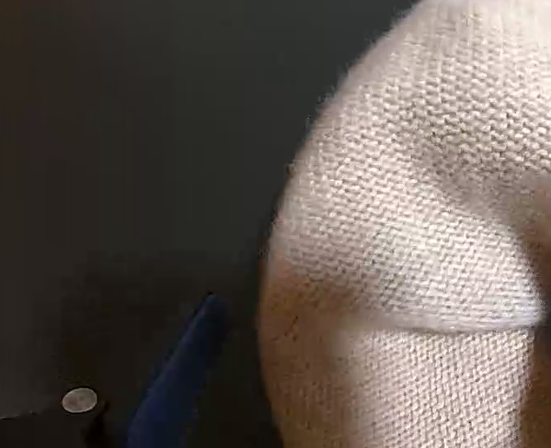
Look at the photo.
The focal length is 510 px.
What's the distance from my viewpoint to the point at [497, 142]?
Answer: 9.0 cm from the camera.
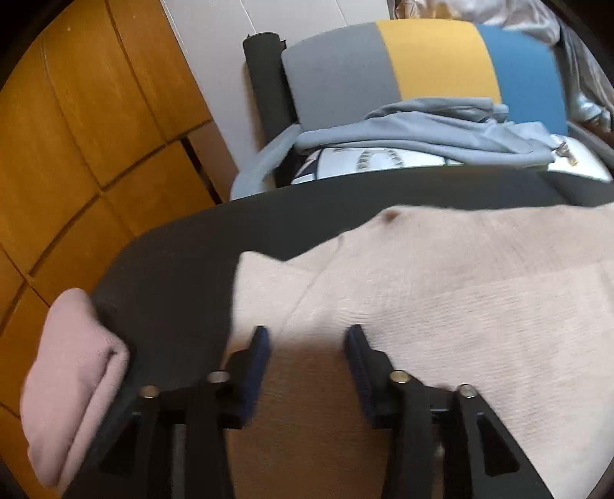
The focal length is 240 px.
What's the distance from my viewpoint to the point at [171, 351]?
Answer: 17.5 cm from the camera.
